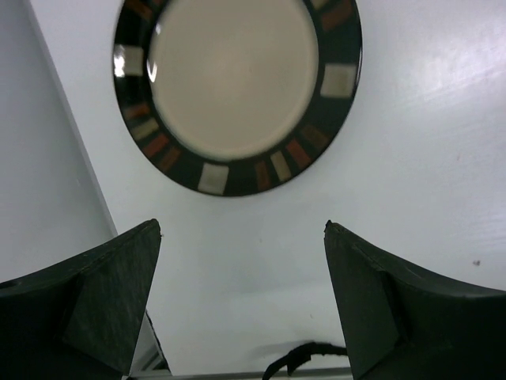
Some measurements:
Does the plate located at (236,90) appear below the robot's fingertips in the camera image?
no
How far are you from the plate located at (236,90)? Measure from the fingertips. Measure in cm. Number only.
16.9
